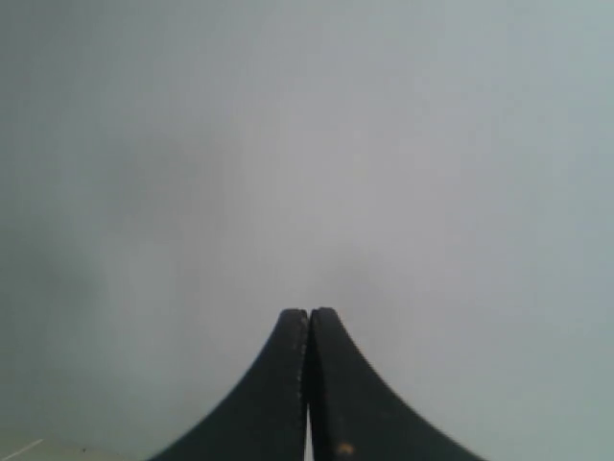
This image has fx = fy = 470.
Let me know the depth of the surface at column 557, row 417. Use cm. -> 63.8 cm
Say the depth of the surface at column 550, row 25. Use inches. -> 22.7 in
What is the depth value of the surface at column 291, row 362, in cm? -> 8.9 cm
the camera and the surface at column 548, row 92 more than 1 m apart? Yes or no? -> No
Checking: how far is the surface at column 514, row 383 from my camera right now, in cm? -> 64.4 cm
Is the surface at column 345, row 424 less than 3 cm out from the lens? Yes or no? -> No
